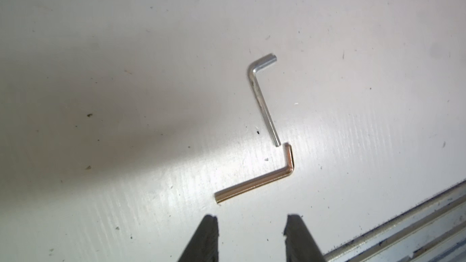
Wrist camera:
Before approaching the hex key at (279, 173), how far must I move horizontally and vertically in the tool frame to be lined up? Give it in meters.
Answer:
Move 0.024 meters right and 0.048 meters down.
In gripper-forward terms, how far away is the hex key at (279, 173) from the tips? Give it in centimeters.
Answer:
8.0 centimeters from the fingertips.
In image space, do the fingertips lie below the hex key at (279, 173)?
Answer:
Yes.
